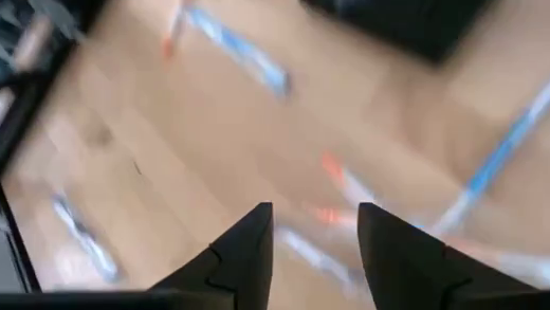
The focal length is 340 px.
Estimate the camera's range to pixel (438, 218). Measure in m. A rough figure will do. Its depth is about 0.23m.
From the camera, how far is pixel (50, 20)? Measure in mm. Pixel (50, 20) sits about 577mm away.
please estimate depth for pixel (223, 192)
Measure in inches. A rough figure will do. 13in from the camera.
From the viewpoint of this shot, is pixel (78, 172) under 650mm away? yep
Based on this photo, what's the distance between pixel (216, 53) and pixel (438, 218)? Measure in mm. It's about 284mm.
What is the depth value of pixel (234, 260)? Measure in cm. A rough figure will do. Roughly 7cm from the viewpoint.
